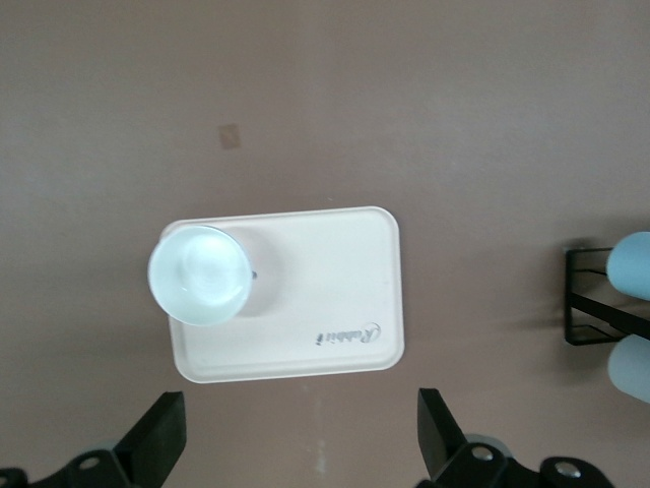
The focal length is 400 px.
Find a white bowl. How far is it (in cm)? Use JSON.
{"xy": [199, 268], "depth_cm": 50.2}
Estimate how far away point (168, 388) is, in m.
0.541
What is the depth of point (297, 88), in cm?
49.3
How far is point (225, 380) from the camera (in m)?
0.540
